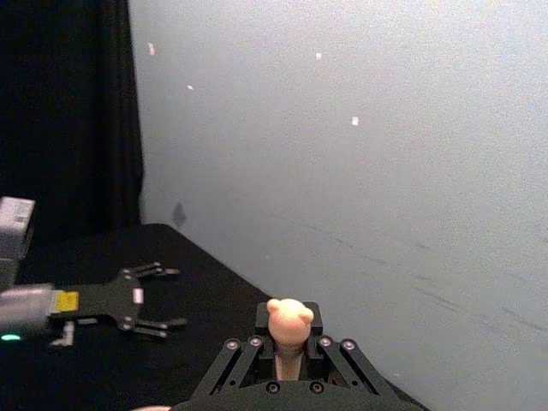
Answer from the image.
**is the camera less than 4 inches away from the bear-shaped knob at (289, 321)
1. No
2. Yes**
1

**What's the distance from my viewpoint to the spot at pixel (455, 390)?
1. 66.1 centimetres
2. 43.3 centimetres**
2

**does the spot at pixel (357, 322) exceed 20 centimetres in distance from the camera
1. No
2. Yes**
2

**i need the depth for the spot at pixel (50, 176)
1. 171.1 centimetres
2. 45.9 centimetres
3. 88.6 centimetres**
3

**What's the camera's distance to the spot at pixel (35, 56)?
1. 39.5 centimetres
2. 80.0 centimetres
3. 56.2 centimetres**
2

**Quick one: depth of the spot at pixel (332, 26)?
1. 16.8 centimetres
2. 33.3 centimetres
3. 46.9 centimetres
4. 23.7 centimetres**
3

